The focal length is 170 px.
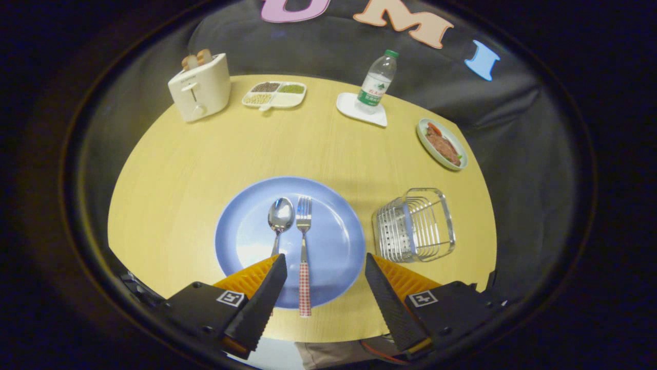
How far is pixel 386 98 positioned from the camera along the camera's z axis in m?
0.507

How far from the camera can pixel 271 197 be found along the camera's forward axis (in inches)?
9.49

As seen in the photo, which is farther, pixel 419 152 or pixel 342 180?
pixel 419 152

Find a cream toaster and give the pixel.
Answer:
[200, 87]

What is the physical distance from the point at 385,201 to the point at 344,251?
131 mm

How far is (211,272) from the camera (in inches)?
6.83

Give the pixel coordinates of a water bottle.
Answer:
[377, 82]

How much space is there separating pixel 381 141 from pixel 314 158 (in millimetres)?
176

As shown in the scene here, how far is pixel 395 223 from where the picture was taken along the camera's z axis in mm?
211

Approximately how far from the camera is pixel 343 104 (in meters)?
0.409

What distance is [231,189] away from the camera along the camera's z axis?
0.795 ft

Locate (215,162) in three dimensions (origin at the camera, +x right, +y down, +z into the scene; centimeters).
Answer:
(-21.7, -6.3, 25.5)

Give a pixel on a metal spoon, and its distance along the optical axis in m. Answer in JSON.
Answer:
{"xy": [280, 216], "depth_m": 0.232}

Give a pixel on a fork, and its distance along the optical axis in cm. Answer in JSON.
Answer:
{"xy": [304, 226], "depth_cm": 23.5}

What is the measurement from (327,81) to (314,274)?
2.119 ft

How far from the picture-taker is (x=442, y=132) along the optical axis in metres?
0.462

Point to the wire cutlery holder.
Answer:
(414, 226)

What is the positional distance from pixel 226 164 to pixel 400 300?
32.4 cm

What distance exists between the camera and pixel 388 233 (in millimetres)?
223

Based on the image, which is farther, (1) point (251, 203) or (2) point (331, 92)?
(2) point (331, 92)

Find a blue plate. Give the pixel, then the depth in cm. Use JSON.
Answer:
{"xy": [333, 241], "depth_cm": 23.3}

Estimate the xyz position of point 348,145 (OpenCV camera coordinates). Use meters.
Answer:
(0.036, -0.114, 0.342)

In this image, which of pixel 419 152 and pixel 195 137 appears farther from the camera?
pixel 419 152
